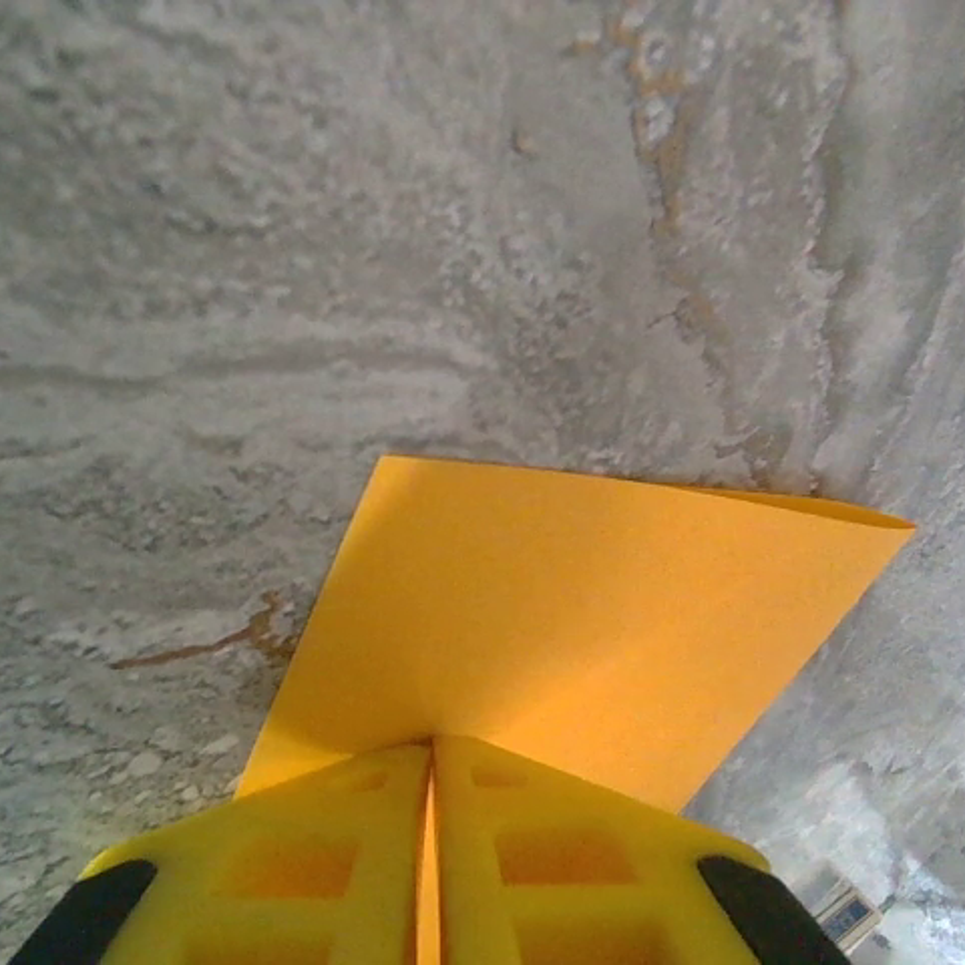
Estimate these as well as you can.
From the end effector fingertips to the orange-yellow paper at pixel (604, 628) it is 2.8 cm.
